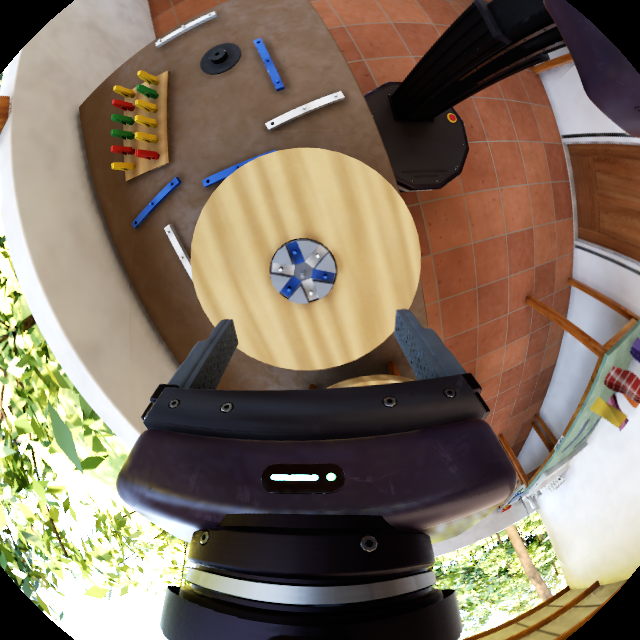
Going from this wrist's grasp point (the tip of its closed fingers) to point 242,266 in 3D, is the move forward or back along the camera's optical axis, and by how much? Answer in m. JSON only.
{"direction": "forward", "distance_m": 0.195}

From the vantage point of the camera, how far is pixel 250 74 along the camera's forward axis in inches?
11.48

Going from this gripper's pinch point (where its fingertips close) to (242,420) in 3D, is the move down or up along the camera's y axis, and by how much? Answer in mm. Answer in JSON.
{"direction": "down", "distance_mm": 25}

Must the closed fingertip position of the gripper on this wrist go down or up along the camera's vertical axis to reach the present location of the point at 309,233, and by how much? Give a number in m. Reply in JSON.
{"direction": "up", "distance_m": 0.131}

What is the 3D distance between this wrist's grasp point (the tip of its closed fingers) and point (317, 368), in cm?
29.6

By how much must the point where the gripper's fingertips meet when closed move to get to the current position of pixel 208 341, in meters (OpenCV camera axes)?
(-0.061, 0.008, -0.032)

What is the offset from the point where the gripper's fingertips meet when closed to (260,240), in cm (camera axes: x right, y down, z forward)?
(-8.5, -12.3, 17.8)

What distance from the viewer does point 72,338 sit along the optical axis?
0.29 m

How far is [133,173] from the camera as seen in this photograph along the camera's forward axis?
0.36 metres

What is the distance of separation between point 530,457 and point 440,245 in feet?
11.46

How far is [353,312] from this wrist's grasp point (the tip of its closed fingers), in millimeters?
241

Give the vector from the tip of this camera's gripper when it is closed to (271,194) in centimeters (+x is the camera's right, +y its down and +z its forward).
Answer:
(-6.6, -18.4, 14.8)

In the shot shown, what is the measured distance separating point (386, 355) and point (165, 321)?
1.860 ft

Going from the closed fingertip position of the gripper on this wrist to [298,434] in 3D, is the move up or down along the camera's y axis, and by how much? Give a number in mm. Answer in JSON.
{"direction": "down", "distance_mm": 26}

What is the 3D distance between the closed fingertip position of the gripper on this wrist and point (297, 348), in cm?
26.9

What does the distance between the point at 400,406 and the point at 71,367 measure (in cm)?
60.2

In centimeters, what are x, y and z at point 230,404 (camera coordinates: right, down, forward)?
(-2.8, 2.7, 7.0)

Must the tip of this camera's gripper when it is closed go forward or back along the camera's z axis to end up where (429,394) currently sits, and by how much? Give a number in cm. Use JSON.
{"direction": "back", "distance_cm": 9.5}

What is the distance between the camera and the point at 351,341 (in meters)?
0.42

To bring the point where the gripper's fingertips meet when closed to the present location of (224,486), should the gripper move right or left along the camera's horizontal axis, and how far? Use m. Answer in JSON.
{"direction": "left", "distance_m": 0.018}
